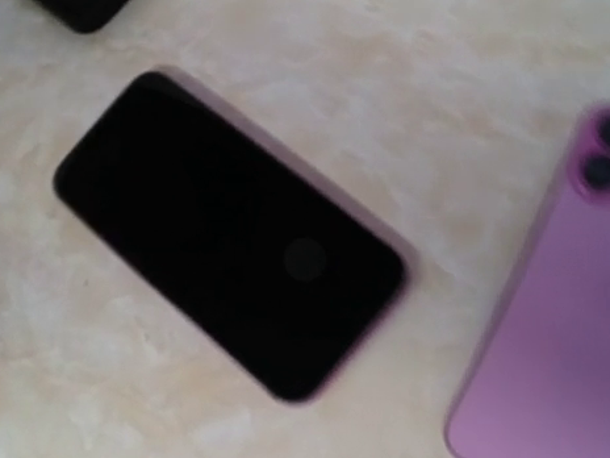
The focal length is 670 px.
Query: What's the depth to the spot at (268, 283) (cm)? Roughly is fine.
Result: Roughly 25 centimetres.
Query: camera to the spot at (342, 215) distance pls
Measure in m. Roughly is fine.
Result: It's 0.25 metres away.
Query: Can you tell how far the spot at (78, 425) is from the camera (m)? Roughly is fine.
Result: About 0.25 metres from the camera.
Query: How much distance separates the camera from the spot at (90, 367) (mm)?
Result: 259 millimetres from the camera.
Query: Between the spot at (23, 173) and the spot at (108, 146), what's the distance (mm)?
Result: ~50 millimetres
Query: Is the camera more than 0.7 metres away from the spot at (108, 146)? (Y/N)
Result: N.
